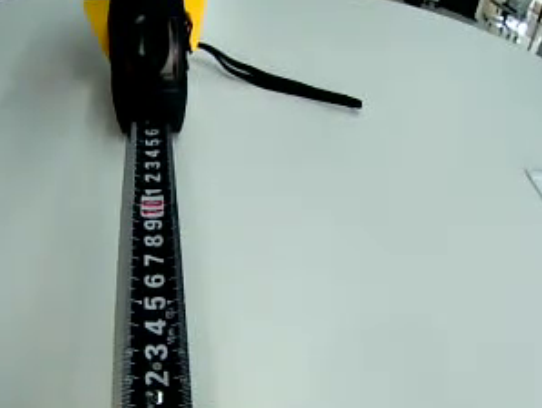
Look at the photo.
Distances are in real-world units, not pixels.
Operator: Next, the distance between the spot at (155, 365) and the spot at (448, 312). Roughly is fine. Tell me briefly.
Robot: That's roughly 0.14 m.
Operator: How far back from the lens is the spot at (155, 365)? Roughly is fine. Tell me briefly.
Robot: Somewhere near 0.12 m.
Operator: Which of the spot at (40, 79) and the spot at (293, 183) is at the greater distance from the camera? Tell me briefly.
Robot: The spot at (40, 79) lies farther out.
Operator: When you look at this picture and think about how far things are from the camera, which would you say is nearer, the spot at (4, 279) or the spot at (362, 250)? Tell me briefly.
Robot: It's the spot at (4, 279).
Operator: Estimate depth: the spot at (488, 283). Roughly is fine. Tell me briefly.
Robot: Around 0.20 m.
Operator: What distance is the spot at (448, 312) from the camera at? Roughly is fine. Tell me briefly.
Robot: Close to 0.18 m.
